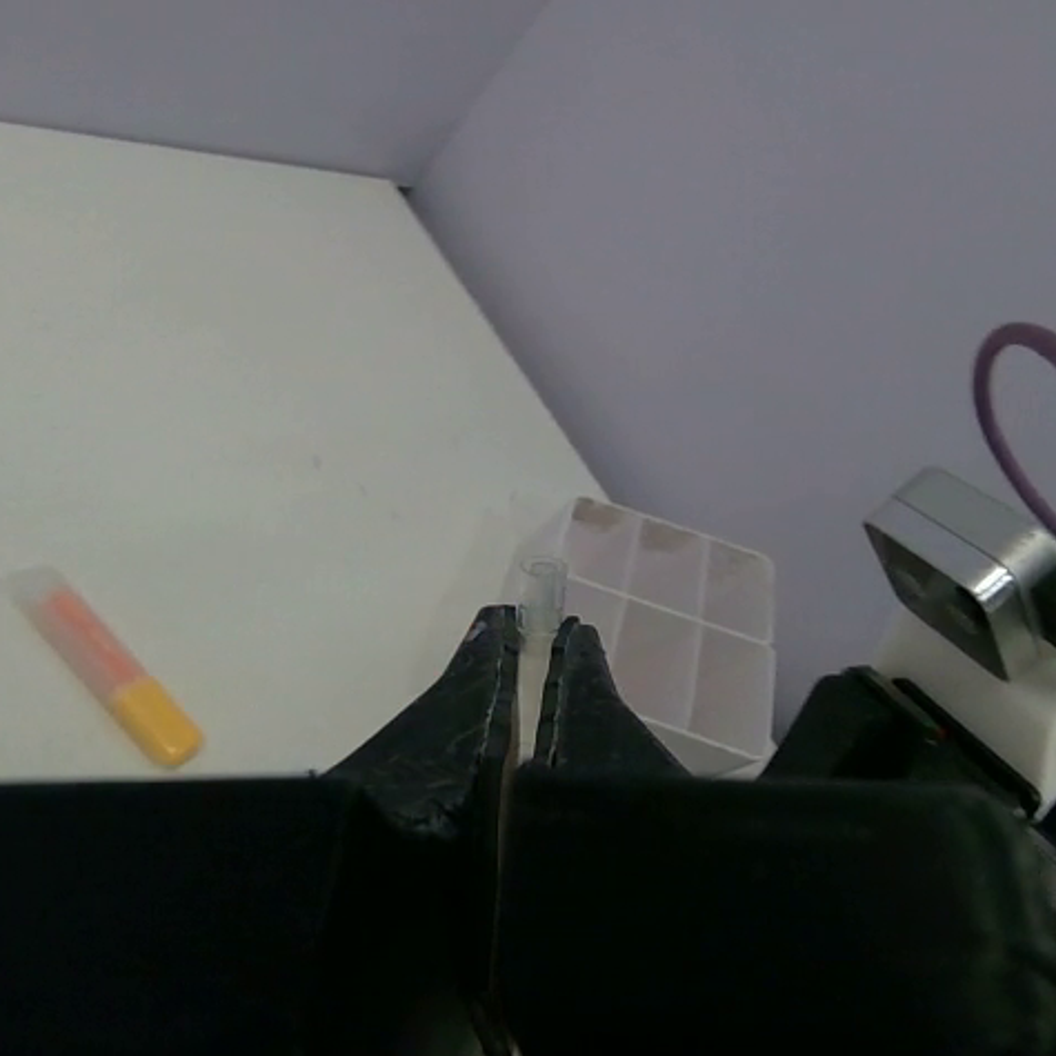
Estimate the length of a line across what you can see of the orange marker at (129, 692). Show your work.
Physical size ≈ 12.4 cm
Edges: (24, 571), (187, 759)
Apparent size = sqrt((187 - 24)^2 + (759 - 571)^2) = 249 px
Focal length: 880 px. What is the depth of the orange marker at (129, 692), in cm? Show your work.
Depth = focal length * physical size / apparent size = 880 * 12.4 / 249 = 43.8 cm
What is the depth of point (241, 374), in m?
0.597
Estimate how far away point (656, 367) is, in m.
0.815
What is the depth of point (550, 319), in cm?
86.4
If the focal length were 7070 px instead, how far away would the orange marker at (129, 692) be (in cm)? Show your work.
Depth = focal length * physical size / apparent size = 7070 * 12.4 / 249 = 352.1 cm
